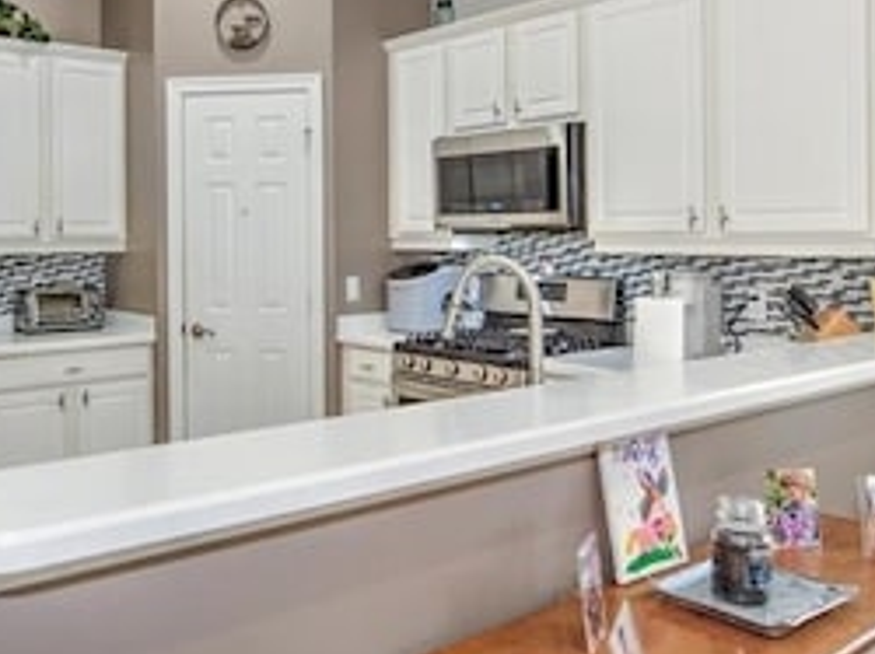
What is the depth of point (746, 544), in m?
1.585
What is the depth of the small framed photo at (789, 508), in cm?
187.8
